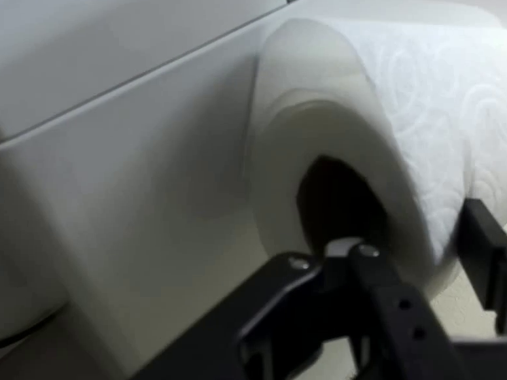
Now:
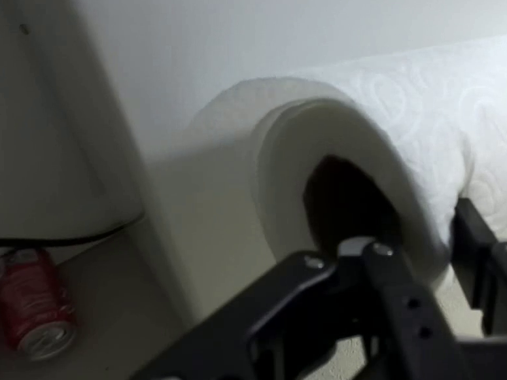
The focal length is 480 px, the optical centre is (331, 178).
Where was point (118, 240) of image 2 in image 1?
[50, 331]
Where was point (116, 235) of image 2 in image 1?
[46, 325]
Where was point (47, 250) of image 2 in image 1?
out of view
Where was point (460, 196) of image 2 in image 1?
moved
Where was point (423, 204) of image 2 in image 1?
moved
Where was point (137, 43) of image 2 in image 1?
[94, 183]
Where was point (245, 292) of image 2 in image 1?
on the gripper
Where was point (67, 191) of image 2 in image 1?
out of view
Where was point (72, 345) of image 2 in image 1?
out of view
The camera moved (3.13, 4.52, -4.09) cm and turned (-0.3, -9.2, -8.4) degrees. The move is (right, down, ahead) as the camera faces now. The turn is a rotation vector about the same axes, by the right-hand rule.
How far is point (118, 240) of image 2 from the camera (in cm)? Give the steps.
Match in image 1: (50, 331)
Lens distortion: small
With the camera's turn undone = (50, 331) rotated by (0.3, 9.2, 8.4) degrees = (128, 283)
Shift in y = 283 - 240 = 43 px
Pixels from centre = 283 - 178 = 105 px
Depth = (focal length * move down - pixels from centre * move ahead) / shift = (480 * 4.52 - 105 * (-4.09)) / 43 = (2169.6 - (-429.45)) / 43 = 2599.05 / 43 = 60.4 cm
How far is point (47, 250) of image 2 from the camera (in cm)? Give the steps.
Match in image 1: out of view, so can't triangulate
Estimated depth ~ 56.4 cm
